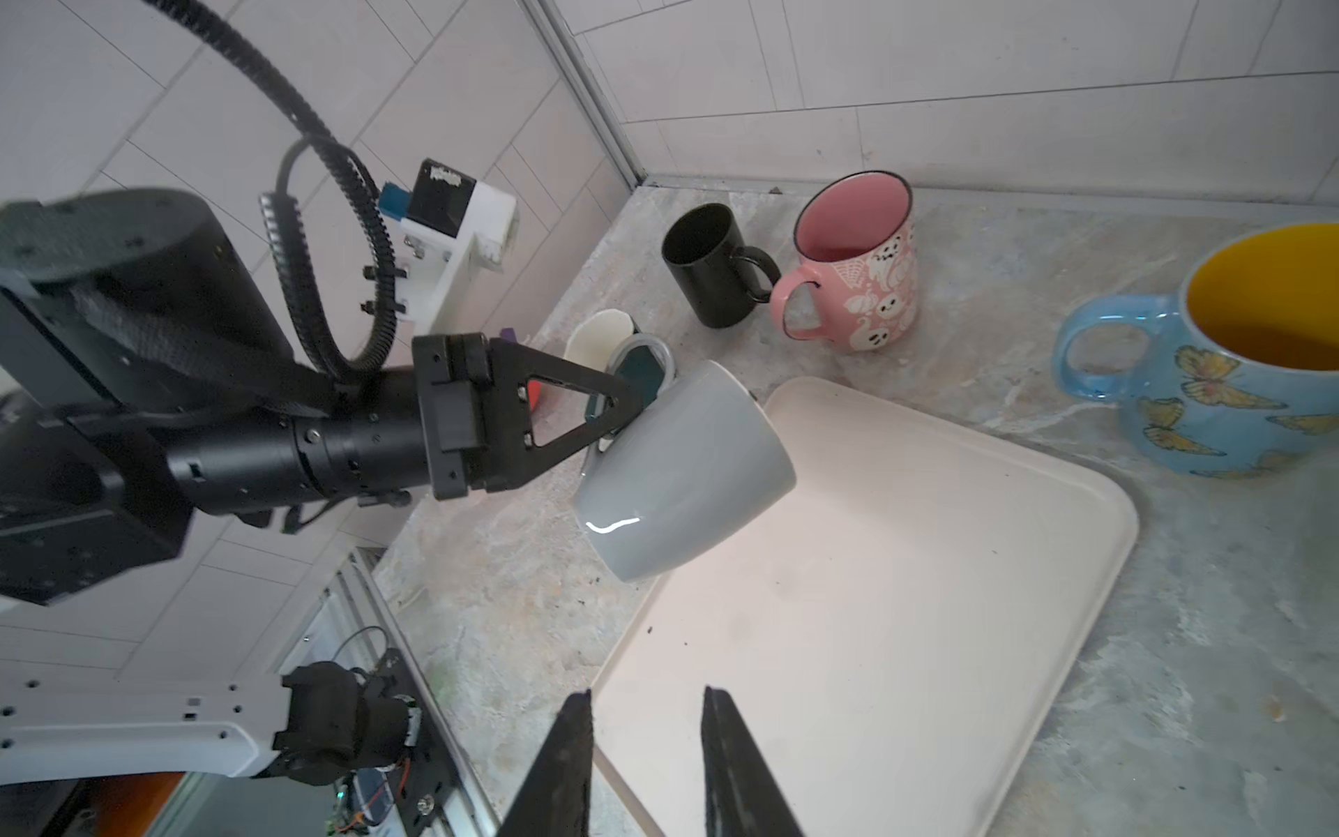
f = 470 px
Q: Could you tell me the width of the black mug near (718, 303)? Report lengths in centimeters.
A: 7.8
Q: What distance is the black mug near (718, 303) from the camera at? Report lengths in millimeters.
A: 524
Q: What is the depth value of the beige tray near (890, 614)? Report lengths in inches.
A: 13.8
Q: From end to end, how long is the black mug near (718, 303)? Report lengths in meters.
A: 0.123
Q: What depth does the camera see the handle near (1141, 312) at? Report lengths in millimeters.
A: 262
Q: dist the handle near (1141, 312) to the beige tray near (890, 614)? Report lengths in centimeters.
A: 22.9
